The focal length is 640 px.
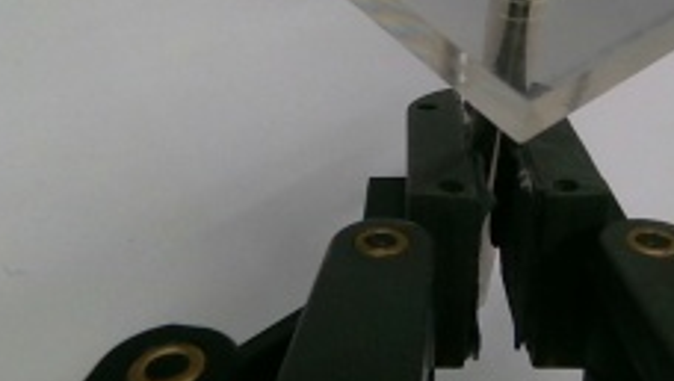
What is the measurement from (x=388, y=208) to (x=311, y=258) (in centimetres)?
4.8

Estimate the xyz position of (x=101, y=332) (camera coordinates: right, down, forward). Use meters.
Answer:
(-0.041, 0.025, 0.124)

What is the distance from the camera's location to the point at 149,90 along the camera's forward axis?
0.149 metres

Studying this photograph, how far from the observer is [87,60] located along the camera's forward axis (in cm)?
15.1

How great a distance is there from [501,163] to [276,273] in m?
0.057

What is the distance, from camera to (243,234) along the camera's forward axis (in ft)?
0.443

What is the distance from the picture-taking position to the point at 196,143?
0.472 feet

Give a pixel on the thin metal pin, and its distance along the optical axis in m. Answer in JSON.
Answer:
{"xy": [518, 13], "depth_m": 0.077}

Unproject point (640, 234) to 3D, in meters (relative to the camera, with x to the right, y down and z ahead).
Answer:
(0.035, 0.005, 0.070)

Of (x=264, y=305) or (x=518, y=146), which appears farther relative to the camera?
(x=264, y=305)

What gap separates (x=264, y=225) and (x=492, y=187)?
5.8 cm

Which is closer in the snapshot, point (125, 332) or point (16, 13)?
point (125, 332)

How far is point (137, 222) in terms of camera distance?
134 millimetres

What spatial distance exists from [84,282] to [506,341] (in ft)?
0.262

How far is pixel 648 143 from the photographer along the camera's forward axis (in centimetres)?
15.5

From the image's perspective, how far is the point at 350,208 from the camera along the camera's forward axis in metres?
0.140

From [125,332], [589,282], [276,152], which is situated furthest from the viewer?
[276,152]

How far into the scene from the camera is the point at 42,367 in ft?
0.395
